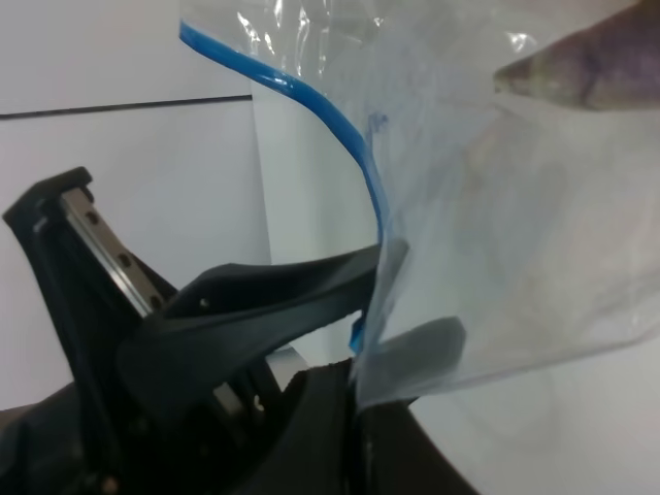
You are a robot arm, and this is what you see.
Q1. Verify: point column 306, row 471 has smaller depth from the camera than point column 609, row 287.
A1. Yes.

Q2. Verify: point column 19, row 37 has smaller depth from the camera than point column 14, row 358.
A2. Yes.

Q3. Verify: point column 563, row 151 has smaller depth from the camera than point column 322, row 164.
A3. Yes.

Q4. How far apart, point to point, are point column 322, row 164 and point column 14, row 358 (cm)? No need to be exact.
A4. 50 cm.

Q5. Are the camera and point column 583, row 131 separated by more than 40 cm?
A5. No.

